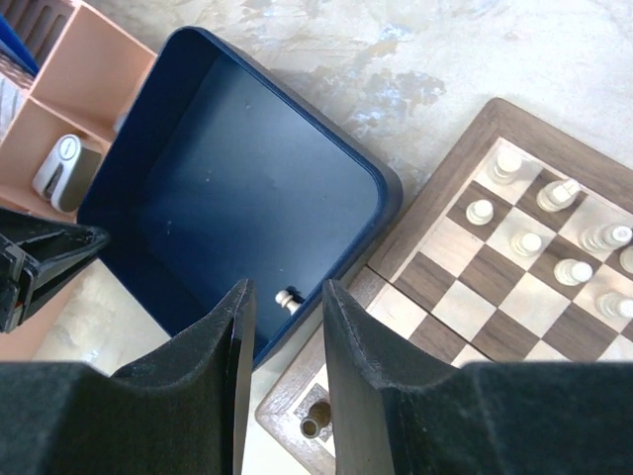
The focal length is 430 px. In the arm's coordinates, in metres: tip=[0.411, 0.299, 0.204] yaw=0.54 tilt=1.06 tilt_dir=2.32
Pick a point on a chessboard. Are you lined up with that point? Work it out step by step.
Chessboard: pixel (469, 297)
Going straight down, the gripper lands at: (369, 294)
Offset right in the picture ≈ 0.066 m
Offset up in the picture ≈ -0.003 m
Picture right, in the arm's axes = (cos(yaw), sin(yaw)) = (cos(0.54), sin(0.54)) = (0.858, 0.514)
Picture up, in the arm's axes = (-sin(yaw), cos(yaw)) = (-0.514, 0.858)
Move = offset right · picture right + offset up · picture up = 0.066 · (0.858, 0.514) + (-0.003) · (-0.514, 0.858) = (0.058, 0.031) m
Goal = tip + move = (0.411, 0.299) + (0.058, 0.031) = (0.469, 0.330) m
Length of the move = √(0.058² + 0.031²) = 0.066 m
Lined up (within 0.02 m)? 0.066 ≥ 0.02, so no
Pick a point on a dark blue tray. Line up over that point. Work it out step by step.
Dark blue tray: pixel (239, 192)
Going straight down, the gripper lands at: (369, 294)
Offset right in the picture ≈ -0.101 m
Offset up in the picture ≈ 0.080 m
Picture right, in the arm's axes = (cos(yaw), sin(yaw)) = (cos(0.54), sin(0.54)) = (0.858, 0.514)
Picture up, in the arm's axes = (-sin(yaw), cos(yaw)) = (-0.514, 0.858)
Move = offset right · picture right + offset up · picture up = -0.101 · (0.858, 0.514) + 0.080 · (-0.514, 0.858) = (-0.128, 0.017) m
Goal = tip + move = (0.411, 0.299) + (-0.128, 0.017) = (0.283, 0.316) m
Length of the move = √((-0.128)² + 0.017²) = 0.129 m
Already lined up (within 0.02 m)? 0.129 ≥ 0.02, so no
